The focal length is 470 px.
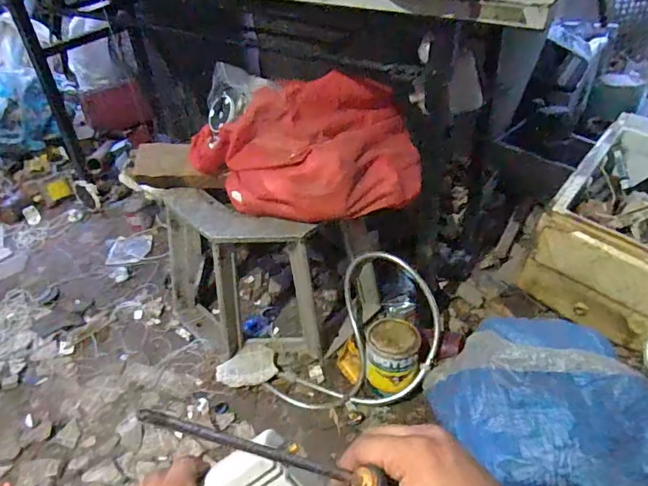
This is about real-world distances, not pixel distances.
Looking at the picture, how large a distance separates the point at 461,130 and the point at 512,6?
0.63m

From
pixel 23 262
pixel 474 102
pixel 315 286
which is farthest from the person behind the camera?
pixel 23 262

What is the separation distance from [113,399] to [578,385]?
34.13 inches

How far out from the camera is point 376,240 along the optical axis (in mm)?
1165

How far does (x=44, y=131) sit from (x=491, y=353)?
1.55 m

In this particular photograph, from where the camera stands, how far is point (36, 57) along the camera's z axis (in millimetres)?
1273

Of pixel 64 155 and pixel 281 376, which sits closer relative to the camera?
pixel 281 376

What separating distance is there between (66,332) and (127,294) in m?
0.16

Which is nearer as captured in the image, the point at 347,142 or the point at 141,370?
the point at 347,142

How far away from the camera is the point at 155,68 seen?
1455 millimetres

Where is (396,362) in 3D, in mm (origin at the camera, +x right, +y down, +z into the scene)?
(135, 223, 883)

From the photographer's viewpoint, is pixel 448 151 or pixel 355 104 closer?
pixel 355 104

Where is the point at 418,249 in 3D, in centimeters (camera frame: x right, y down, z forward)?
(23.4, 1.5, 117.2)

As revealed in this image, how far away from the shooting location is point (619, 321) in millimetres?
978

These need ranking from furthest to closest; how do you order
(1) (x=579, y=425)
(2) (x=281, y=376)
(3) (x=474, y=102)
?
(2) (x=281, y=376), (3) (x=474, y=102), (1) (x=579, y=425)

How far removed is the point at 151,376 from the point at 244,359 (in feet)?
0.68

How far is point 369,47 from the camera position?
31.48 inches

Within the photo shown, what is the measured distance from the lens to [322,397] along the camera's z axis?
0.96 m

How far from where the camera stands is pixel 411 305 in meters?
1.08

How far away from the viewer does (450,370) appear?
2.693 feet

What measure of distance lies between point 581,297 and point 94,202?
139.1 centimetres

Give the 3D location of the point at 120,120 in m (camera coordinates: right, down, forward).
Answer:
(-0.626, -0.378, 1.444)

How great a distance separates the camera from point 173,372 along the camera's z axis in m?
1.03
